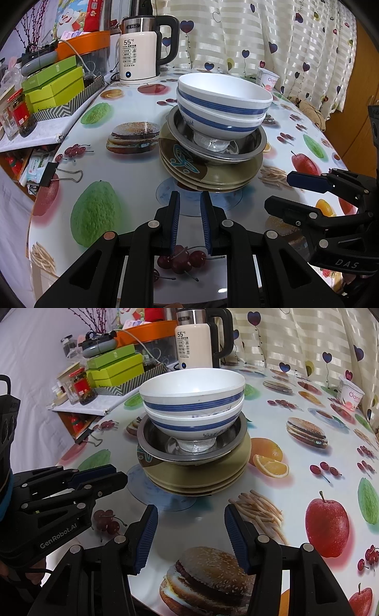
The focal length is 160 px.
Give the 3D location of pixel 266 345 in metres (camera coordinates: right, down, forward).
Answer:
(0.296, -0.454, 0.439)

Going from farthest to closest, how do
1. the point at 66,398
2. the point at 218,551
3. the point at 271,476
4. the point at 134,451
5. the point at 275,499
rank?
the point at 66,398, the point at 134,451, the point at 271,476, the point at 275,499, the point at 218,551

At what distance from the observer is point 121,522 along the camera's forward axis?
172mm

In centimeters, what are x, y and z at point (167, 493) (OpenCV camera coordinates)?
(-2.7, 3.8, 19.4)

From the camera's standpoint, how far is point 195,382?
18.9 cm

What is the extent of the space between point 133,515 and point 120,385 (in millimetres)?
402

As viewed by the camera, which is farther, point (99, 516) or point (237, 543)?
point (99, 516)

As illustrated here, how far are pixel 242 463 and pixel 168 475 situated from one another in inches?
3.25

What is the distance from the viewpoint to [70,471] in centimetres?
13.2

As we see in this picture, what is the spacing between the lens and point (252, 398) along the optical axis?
33.0 cm

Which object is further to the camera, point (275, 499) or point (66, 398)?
point (66, 398)

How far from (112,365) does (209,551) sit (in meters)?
0.540

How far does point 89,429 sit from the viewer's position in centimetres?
33.0

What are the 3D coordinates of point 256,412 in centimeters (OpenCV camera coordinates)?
(13.4, -10.0, 28.8)

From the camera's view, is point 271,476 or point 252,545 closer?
point 252,545

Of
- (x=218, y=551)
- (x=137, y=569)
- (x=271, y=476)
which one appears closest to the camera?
(x=137, y=569)

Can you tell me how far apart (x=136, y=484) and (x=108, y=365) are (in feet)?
1.474

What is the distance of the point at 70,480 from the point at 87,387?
1.583 ft

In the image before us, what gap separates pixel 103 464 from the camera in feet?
0.798

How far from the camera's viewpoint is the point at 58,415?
74.5 cm

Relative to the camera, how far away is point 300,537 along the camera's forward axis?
0.131m

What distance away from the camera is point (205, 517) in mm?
167

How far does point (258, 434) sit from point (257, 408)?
0.286 ft
